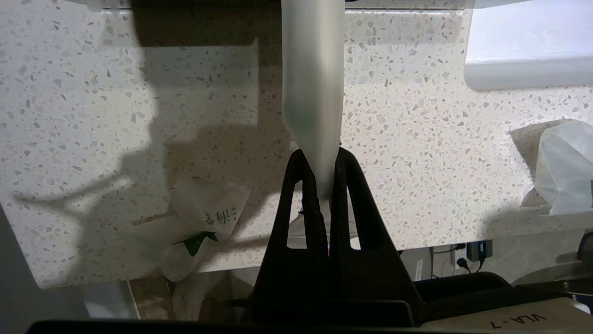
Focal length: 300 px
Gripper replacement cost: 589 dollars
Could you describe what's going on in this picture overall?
A black gripper is pinching a pale, translucent wrapper above a white speckled countertop. A crumpled white wrapper with dark printing and a bit of green lies to the left, and another pale wrapper sits at the right edge. Shadows fall across the counter, and some cables and plugs can be seen below its edge.
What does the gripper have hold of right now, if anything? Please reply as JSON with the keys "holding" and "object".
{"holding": true, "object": "pale, translucent white wrapper or packet"}
Is it the case that point (200, 105) lies farther from the camera than the held packet at (313, 83)? (yes/no)
yes
Estimate the extra distance from the camera to point (466, 320) compared with point (422, 20). Answer in cm.
15.4 cm
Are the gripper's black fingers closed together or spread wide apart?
They are closed together, with their tips pinched around something.
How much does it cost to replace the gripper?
589 dollars
